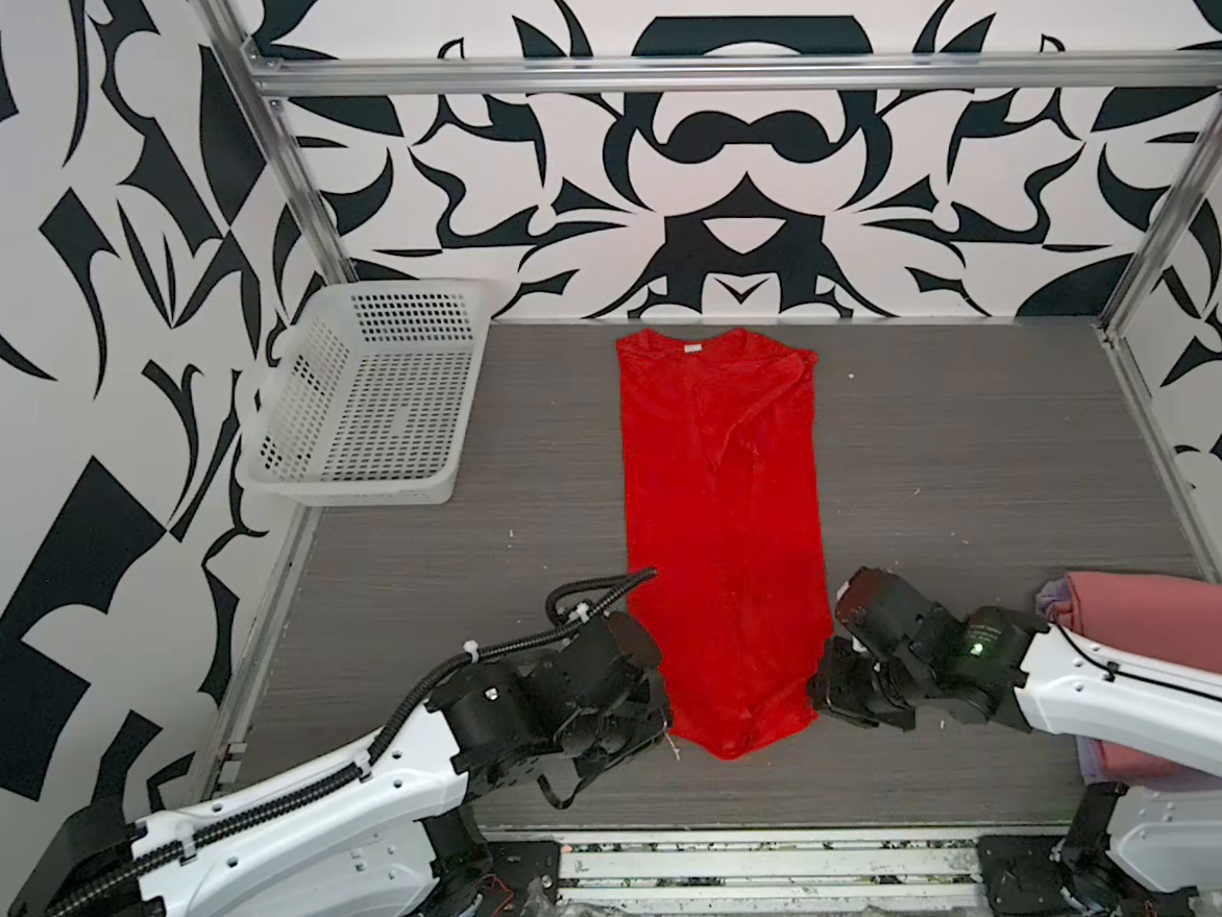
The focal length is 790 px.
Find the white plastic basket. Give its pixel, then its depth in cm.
(370, 393), 114.3 cm
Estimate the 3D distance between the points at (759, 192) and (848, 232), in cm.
14.8
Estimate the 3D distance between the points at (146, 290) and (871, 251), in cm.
91.3
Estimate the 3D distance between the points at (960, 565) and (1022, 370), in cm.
39.3
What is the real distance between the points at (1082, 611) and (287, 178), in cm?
111.3
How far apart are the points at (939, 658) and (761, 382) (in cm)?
57.7
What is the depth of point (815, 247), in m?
1.18
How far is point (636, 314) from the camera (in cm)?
128.1
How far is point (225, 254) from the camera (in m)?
0.93
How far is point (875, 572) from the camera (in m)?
0.66
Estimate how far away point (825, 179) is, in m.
1.10
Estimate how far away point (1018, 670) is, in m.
0.57
